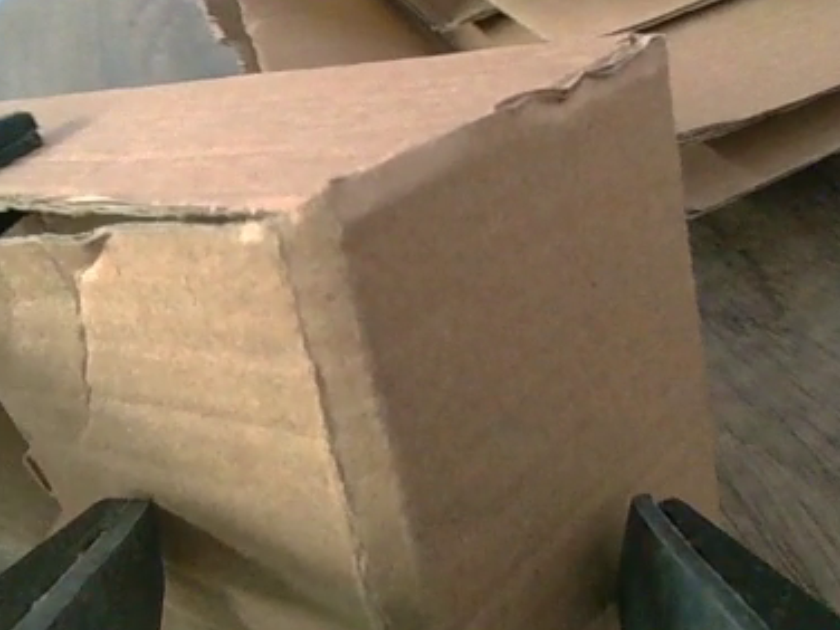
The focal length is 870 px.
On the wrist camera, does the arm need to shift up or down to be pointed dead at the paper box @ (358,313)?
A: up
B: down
A
